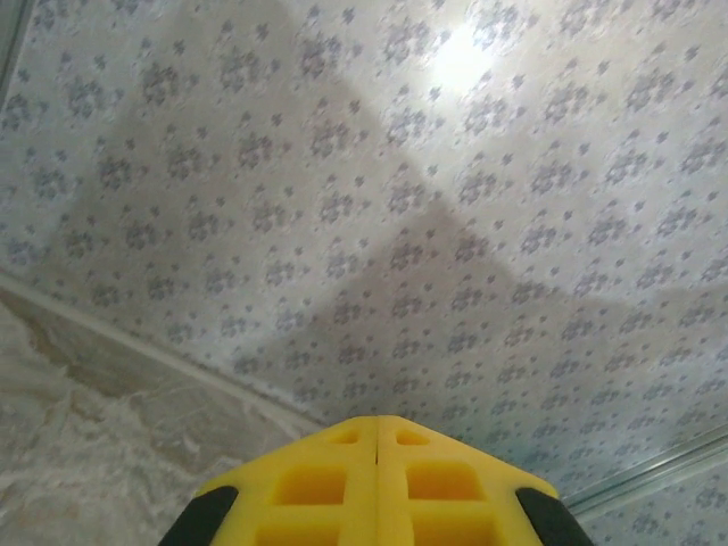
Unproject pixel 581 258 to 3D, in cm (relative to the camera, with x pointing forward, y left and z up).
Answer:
(59.6, -28.5, 2.0)

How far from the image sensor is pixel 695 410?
31.03 inches

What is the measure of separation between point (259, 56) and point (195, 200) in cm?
19.3

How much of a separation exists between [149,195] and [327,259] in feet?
0.76

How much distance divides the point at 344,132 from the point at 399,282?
221mm

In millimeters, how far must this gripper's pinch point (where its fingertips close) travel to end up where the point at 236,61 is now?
462

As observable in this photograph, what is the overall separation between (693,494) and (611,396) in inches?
10.80

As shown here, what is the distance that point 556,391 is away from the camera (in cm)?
75.9

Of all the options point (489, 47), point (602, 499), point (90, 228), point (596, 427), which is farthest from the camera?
point (602, 499)

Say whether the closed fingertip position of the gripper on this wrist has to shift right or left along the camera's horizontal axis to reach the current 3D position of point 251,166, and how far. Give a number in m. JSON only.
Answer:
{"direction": "left", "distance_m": 0.139}

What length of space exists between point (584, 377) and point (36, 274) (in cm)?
84.4

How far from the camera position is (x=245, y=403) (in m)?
0.72

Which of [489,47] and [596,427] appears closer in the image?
[489,47]

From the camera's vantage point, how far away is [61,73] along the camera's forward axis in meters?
0.46

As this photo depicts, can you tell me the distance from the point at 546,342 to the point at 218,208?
517mm

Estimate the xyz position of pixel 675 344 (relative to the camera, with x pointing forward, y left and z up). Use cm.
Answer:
(69.2, -47.8, -11.0)

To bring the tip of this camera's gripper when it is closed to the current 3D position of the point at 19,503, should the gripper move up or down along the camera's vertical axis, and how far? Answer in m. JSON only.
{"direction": "down", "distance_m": 0.203}

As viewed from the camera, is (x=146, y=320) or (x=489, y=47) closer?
(x=489, y=47)

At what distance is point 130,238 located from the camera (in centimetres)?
57.9

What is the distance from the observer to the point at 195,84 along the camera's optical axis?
0.47 m

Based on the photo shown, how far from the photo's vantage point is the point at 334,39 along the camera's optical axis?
17.37 inches

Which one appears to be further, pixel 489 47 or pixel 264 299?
pixel 264 299

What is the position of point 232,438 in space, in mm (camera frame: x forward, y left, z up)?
(662, 204, -245)

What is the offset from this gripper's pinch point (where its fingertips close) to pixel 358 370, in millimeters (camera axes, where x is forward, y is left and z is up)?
(634, 19, -122)

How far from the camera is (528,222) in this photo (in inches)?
22.21

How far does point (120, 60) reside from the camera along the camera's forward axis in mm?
453

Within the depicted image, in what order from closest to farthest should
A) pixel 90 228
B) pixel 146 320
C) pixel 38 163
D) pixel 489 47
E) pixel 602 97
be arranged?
pixel 489 47
pixel 602 97
pixel 38 163
pixel 90 228
pixel 146 320
